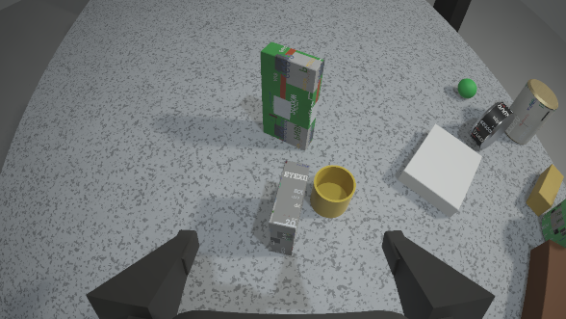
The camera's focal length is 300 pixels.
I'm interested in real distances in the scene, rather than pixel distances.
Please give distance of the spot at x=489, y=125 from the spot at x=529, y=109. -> around 4.5 inches
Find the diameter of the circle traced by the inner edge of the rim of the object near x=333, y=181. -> around 1.8 inches
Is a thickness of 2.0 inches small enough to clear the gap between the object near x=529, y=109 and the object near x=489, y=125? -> nope
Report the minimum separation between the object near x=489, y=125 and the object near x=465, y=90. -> around 2.5 inches
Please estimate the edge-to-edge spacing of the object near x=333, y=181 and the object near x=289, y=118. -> around 2.3 inches
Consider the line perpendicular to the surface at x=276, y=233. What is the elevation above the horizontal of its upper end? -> around 0 degrees
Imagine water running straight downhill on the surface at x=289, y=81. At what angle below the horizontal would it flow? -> around 90 degrees
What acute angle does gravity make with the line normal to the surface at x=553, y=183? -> around 0 degrees
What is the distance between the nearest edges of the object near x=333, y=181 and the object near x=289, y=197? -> around 0.4 inches
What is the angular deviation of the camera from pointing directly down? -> around 34 degrees
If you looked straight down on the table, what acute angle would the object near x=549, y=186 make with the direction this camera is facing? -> around 52 degrees
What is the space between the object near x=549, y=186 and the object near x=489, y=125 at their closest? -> around 4.3 inches
